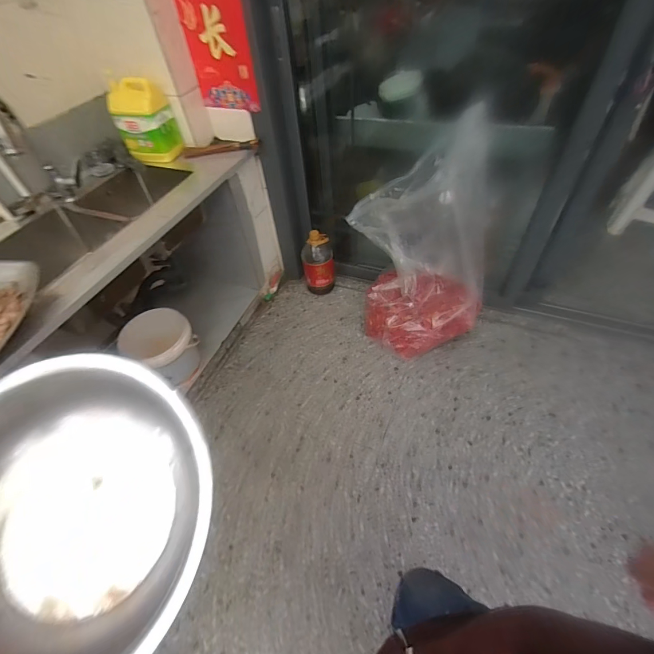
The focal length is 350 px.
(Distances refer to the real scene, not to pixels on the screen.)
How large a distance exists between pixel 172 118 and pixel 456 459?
5.744ft

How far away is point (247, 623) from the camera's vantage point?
106.0 centimetres

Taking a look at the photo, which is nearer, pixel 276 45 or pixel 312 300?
pixel 276 45

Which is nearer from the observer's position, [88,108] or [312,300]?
[88,108]

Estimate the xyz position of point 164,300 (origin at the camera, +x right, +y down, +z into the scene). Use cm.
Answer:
(-78.0, -12.5, 168.6)

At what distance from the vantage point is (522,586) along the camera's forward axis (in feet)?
3.546

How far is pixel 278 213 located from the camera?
181.7 centimetres

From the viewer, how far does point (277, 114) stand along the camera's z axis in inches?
58.73

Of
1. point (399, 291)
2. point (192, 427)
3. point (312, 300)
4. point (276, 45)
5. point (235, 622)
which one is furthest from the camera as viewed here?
point (312, 300)

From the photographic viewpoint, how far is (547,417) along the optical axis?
147.6 cm

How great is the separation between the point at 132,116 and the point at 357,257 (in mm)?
1255

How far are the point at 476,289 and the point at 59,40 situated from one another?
6.178 ft

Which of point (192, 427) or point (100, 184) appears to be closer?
point (192, 427)

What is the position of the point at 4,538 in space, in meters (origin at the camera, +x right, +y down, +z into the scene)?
(-0.390, 0.256, 0.427)

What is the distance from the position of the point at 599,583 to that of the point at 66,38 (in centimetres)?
257.6

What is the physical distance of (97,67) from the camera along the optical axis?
4.596 ft

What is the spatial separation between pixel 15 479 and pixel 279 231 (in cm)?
161.7

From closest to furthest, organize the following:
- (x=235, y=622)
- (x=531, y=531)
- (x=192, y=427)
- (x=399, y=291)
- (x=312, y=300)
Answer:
(x=192, y=427), (x=235, y=622), (x=531, y=531), (x=399, y=291), (x=312, y=300)

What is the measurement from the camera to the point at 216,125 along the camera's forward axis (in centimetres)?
157.0

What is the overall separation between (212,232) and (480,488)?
4.927ft

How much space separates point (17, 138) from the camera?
1.063 metres

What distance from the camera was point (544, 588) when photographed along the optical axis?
107.7 cm

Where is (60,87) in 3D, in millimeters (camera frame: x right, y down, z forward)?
(-1012, -910, 1338)
